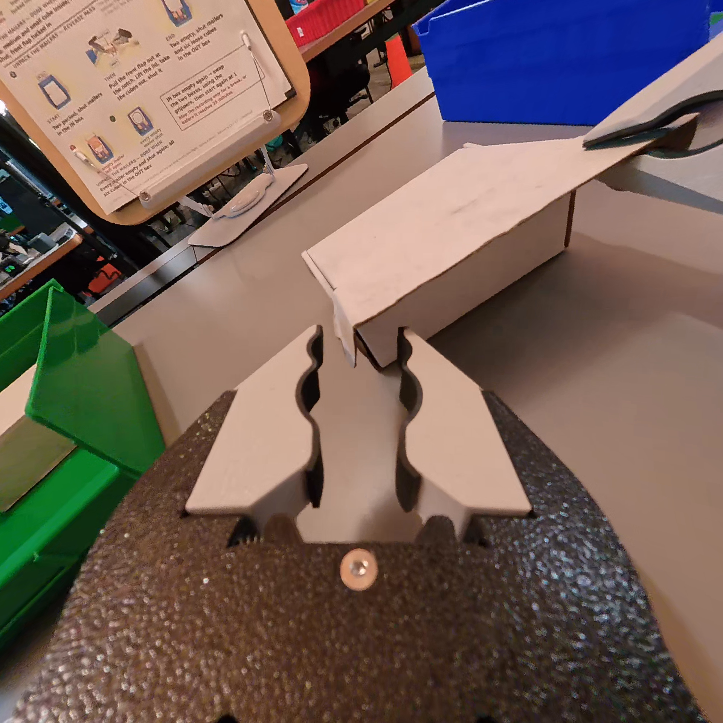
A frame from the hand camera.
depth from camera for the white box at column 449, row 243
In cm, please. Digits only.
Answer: 13.5
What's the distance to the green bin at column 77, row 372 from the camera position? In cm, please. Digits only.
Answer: 22.2
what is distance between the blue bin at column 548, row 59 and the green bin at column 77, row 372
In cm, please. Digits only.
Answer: 46.3
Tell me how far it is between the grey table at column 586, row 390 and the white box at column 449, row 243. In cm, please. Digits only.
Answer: 10.1
